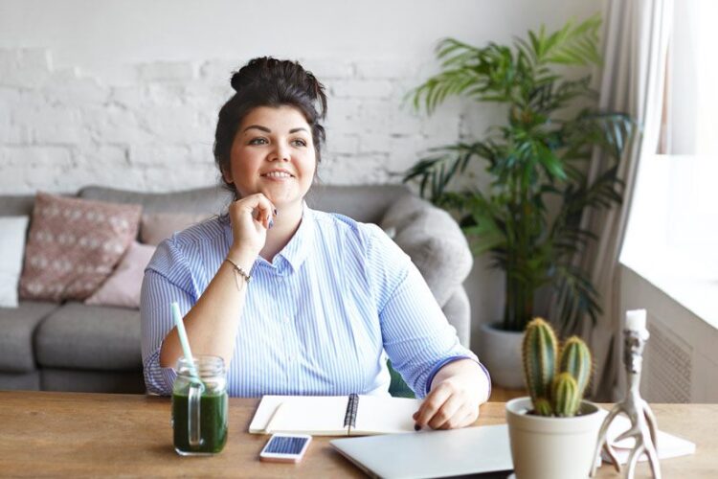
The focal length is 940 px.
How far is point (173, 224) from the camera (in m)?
3.959
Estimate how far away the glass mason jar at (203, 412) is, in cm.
128.5
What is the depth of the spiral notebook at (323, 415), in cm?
146.6
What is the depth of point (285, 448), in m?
1.324
